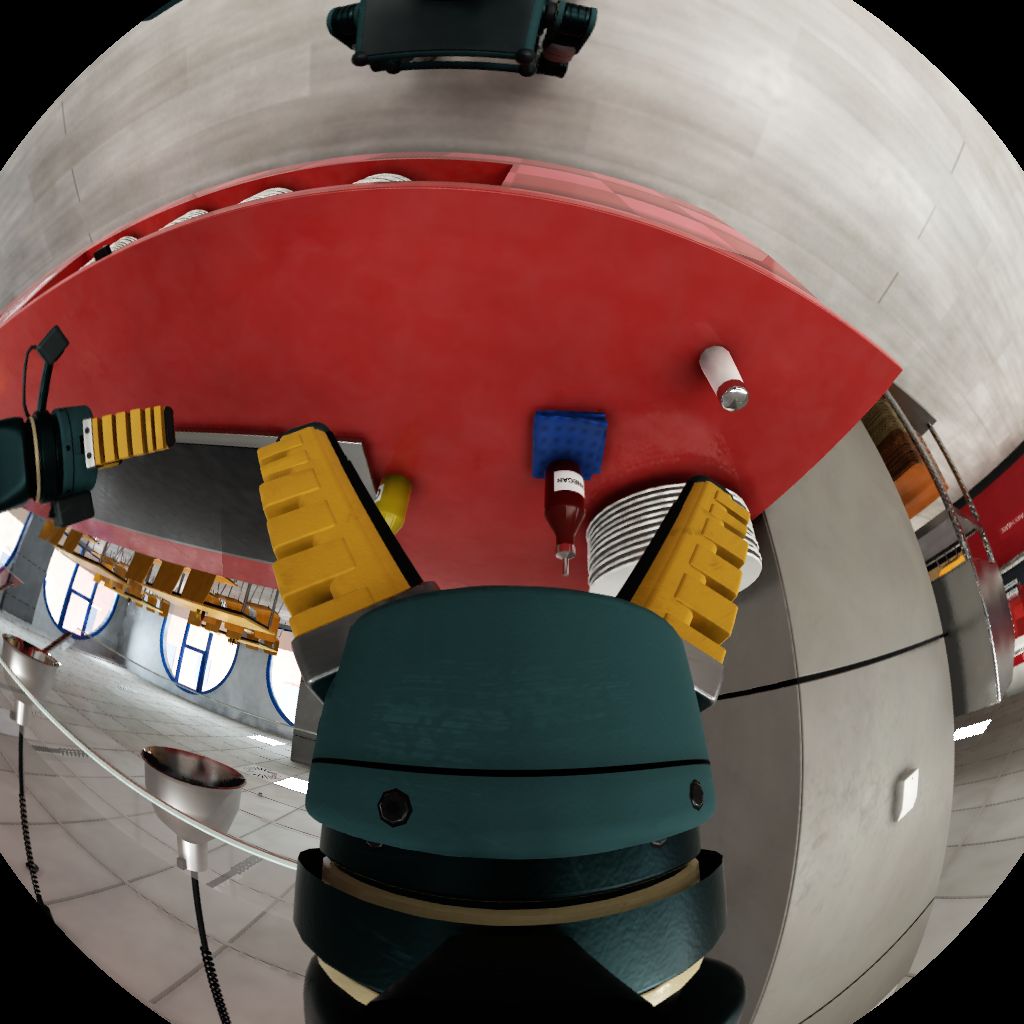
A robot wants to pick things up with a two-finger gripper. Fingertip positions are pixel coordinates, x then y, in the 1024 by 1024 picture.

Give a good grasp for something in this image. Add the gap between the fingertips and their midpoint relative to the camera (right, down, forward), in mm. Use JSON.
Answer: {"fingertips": [[704, 391], [748, 369]], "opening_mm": 53, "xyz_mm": [214, -131, 312]}

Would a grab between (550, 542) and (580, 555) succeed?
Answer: Yes

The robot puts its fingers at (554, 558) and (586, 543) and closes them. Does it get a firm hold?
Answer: Yes

